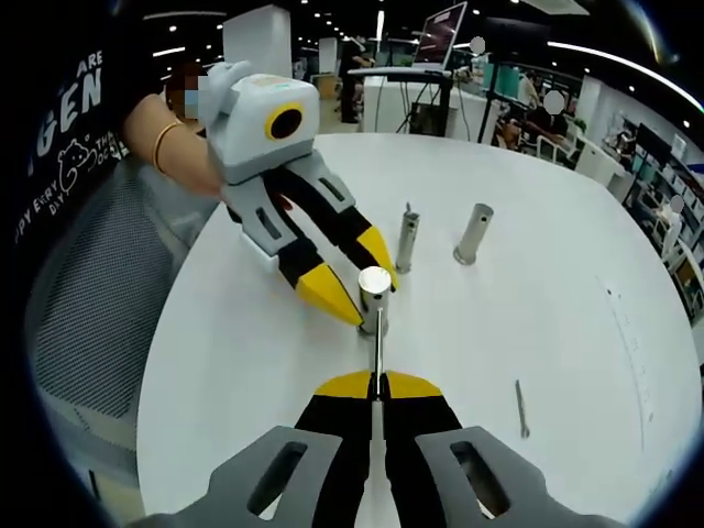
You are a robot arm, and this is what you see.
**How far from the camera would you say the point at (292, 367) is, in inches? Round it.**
Close to 6 inches.

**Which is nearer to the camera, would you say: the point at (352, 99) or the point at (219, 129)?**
The point at (219, 129).

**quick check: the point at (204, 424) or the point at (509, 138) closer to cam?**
The point at (204, 424) is closer to the camera.

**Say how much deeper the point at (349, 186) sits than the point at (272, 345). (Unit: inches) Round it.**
The point at (349, 186) sits 6 inches further back.

